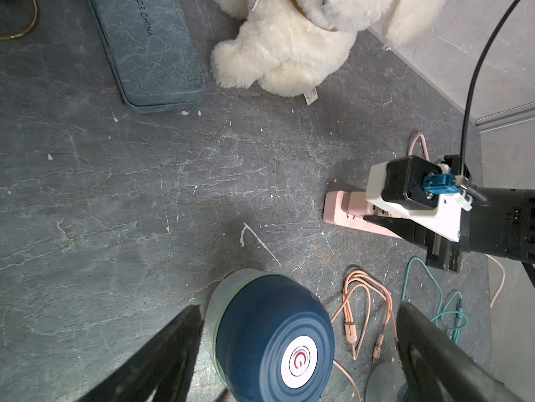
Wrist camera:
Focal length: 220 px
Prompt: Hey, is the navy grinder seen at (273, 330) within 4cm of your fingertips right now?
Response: nope

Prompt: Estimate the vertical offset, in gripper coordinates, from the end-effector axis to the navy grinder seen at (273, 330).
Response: down by 5.3cm

